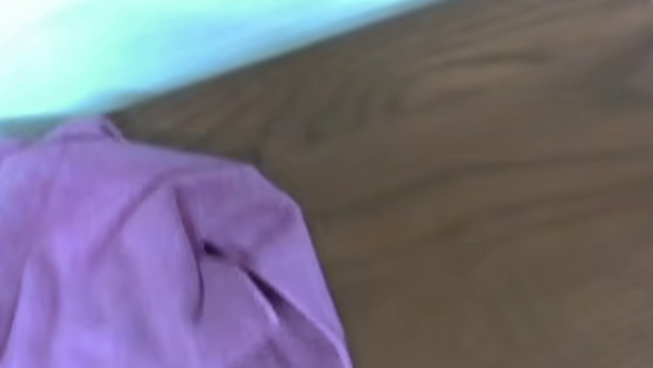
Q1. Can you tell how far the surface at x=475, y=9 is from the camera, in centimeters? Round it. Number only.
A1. 43

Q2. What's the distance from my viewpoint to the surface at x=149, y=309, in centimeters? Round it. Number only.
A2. 30

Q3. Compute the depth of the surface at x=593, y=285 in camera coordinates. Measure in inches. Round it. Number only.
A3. 14

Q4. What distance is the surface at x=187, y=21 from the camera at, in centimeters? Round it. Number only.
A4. 37

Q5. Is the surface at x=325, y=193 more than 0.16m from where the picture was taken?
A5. yes

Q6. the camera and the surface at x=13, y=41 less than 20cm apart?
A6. no

